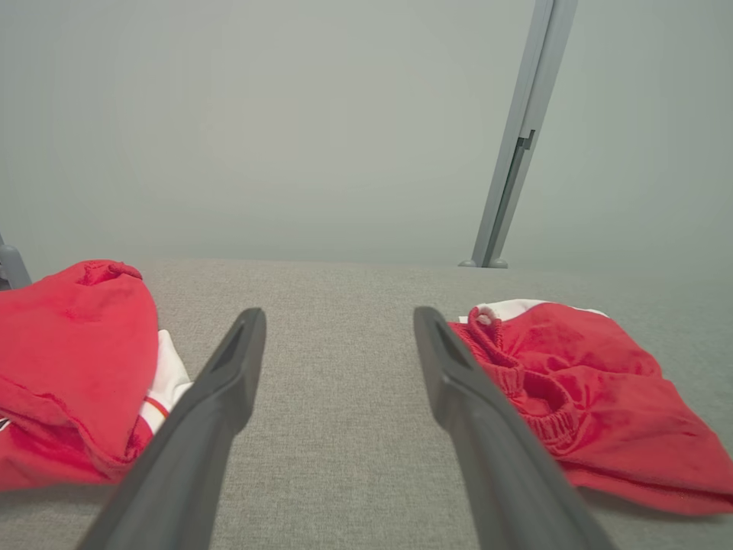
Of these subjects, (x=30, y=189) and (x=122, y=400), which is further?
(x=30, y=189)

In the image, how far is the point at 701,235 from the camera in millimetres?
829

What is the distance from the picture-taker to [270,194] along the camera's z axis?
28.04 inches

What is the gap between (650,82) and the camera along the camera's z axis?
67.4cm

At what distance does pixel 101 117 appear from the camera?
0.621 meters

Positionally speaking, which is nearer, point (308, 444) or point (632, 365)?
point (308, 444)

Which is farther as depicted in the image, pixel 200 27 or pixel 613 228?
pixel 613 228

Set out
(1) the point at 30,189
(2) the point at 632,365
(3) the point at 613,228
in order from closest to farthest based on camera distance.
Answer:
(2) the point at 632,365, (1) the point at 30,189, (3) the point at 613,228

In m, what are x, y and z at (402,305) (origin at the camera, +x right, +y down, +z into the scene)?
(0.036, 0.032, 0.382)

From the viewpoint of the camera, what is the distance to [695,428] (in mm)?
212

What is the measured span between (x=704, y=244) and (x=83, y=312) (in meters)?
1.122

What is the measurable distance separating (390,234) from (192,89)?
1.428 feet

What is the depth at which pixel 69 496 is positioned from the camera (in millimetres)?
191

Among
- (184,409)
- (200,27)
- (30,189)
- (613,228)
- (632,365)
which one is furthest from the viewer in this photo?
(613,228)

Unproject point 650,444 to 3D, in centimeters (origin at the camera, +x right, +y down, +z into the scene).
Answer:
(15.7, 9.4, 20.6)

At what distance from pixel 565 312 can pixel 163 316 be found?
13.83 inches

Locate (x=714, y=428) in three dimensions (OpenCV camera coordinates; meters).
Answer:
(0.252, 0.111, 0.268)

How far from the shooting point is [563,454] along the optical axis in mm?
206

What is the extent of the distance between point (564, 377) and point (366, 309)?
0.182 m

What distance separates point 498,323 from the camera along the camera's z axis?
0.938ft

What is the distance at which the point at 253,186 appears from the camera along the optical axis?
0.702 m

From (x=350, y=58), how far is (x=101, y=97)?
0.420 metres

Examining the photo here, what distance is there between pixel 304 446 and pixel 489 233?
666mm
